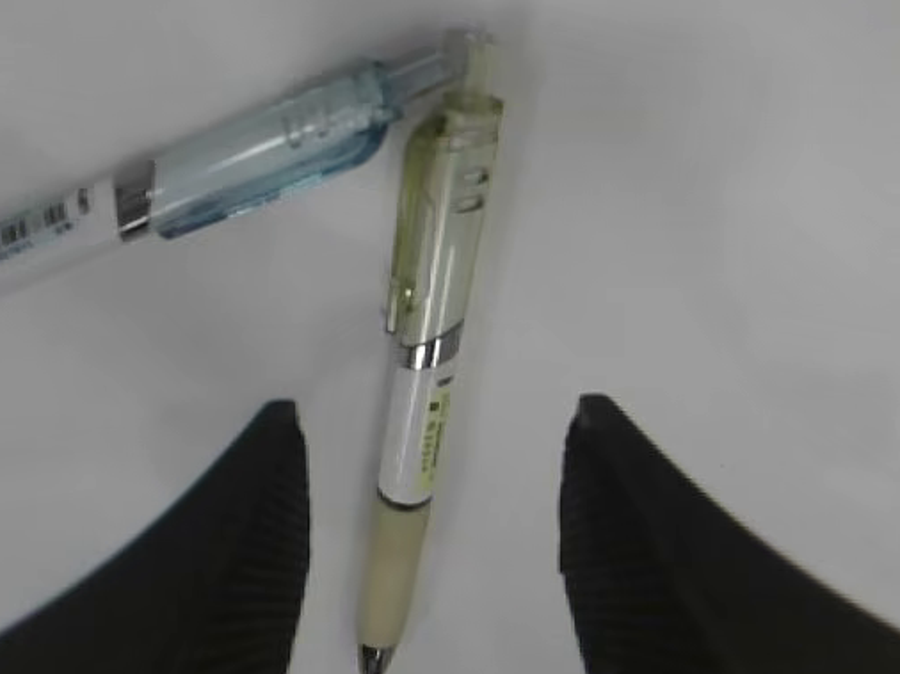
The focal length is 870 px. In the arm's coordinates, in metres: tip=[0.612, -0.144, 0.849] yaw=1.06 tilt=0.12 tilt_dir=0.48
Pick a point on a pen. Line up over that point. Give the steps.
Pen: at (449, 157)
Going straight down, the gripper lands at: (401, 256)
Offset right in the image ≈ 0.008 m
Offset up in the image ≈ 0.020 m
Image right, in the arm's axes = (cos(yaw), sin(yaw)) = (cos(1.06), sin(1.06)) = (0.489, 0.872)
Image up, in the arm's axes = (-sin(yaw), cos(yaw)) = (-0.872, 0.489)
Move = offset right × image right + offset up × image up = 0.008 × (0.489, 0.872) + 0.020 × (-0.872, 0.489) = (-0.014, 0.017) m
Target = tip + move = (0.612, -0.144) + (-0.014, 0.017) = (0.598, -0.127) m
Length of the move = √((-0.014)² + 0.017²) = 0.022 m
Lined up before moving (within 0.02 m)? 0.022 ≥ 0.02, so no
